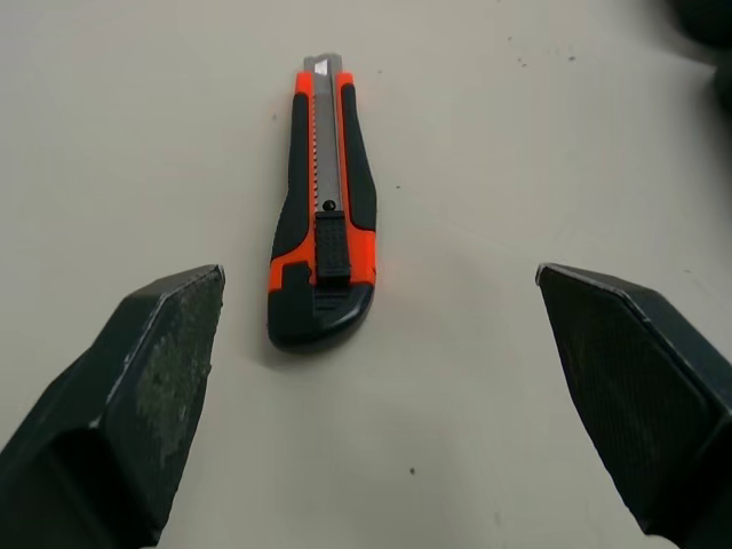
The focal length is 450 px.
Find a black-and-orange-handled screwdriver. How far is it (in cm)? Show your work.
Pixel: (324, 248)
Edge pixels: (286, 200), (376, 207)
Apparent span = √((376 − 286)² + (207 − 200)²) = 90 px
Real span ≈ 3.6 cm
Depth = focal length × real span ÷ apparent span = 450 × 3.6 ÷ 90 = 18.0 cm
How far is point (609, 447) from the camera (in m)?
0.075
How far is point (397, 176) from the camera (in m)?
0.197
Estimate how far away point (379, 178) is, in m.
0.196
